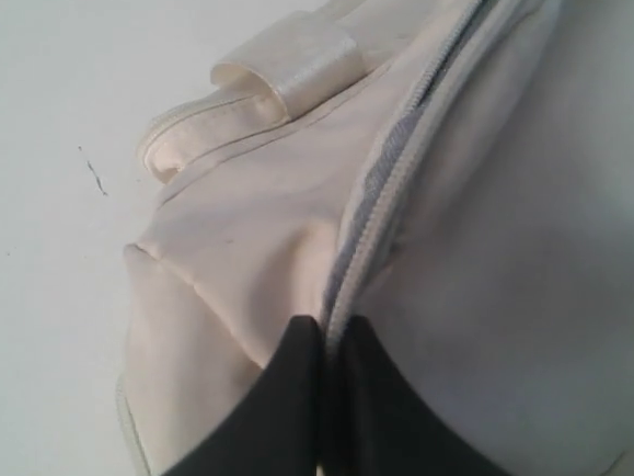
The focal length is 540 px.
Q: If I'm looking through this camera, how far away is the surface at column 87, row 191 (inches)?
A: 14 inches
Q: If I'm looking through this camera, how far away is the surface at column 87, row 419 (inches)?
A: 12 inches
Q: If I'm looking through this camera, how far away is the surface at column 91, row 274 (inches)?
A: 13 inches
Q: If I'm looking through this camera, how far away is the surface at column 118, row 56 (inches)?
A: 15 inches
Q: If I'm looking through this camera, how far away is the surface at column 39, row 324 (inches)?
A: 13 inches
